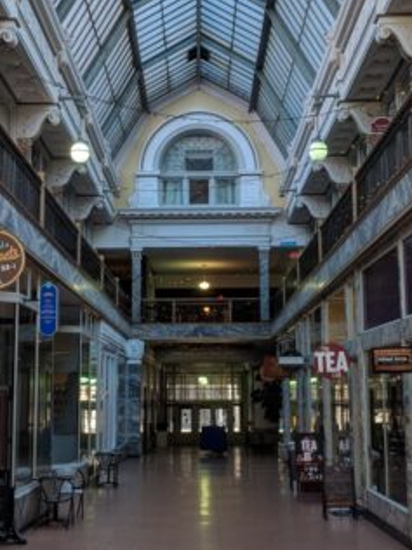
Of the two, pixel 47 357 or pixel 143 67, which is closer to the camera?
pixel 47 357

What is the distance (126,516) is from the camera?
14417 millimetres

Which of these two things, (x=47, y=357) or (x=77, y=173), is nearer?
(x=47, y=357)

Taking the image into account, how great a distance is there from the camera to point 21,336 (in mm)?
14135

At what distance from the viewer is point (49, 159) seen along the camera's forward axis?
20332 millimetres

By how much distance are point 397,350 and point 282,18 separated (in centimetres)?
1555

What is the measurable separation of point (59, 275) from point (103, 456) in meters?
5.26

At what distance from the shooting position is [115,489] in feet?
61.9

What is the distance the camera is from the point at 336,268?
17016 millimetres

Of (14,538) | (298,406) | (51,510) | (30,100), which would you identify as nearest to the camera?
(14,538)

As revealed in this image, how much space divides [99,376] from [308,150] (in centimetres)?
827

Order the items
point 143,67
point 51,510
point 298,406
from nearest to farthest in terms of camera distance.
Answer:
1. point 51,510
2. point 298,406
3. point 143,67

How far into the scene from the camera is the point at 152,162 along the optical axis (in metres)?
34.0

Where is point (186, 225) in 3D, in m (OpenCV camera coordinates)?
(-0.73, -1.88, 32.32)

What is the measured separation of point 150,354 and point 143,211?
19.9 ft

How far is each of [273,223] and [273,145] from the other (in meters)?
3.77

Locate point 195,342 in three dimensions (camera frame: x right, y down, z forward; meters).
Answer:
(-0.38, 2.47, 31.16)

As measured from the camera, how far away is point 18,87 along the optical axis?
15.7 m

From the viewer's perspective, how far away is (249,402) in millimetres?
37633

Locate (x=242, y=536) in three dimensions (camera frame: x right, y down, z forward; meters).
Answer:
(0.53, 3.77, 12.13)

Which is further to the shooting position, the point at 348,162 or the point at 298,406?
the point at 298,406

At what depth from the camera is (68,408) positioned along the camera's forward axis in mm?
18532

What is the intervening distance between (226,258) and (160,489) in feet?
57.0
